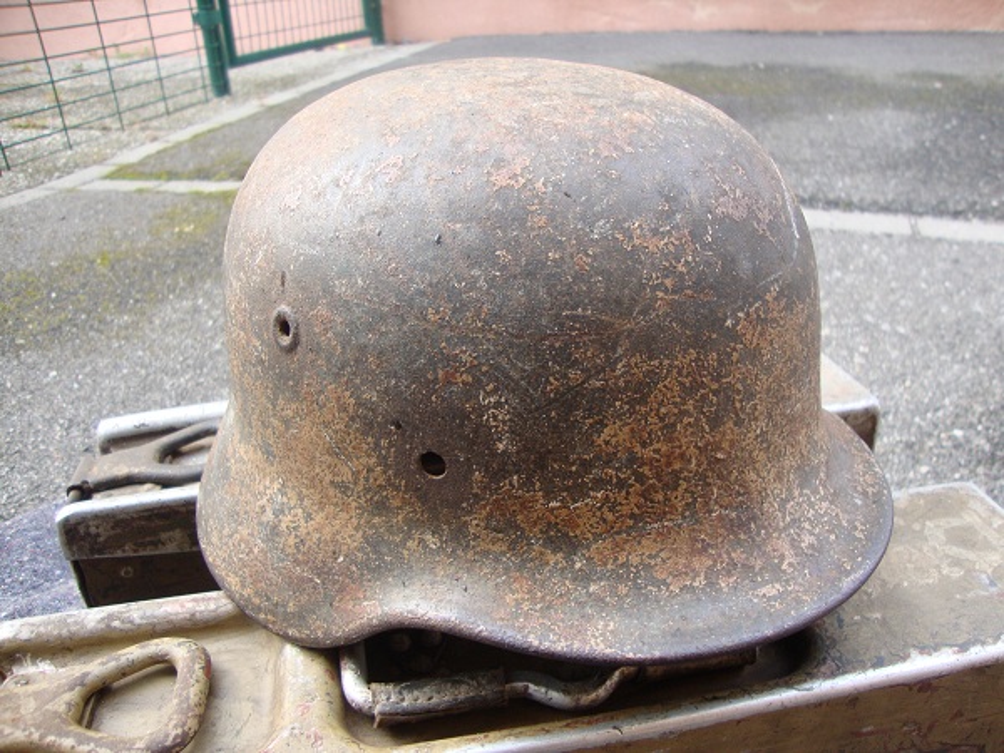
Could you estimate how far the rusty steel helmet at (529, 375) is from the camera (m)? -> 0.508 metres.
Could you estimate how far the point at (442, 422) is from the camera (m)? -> 0.515 metres.
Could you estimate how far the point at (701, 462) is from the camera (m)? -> 0.533 metres.
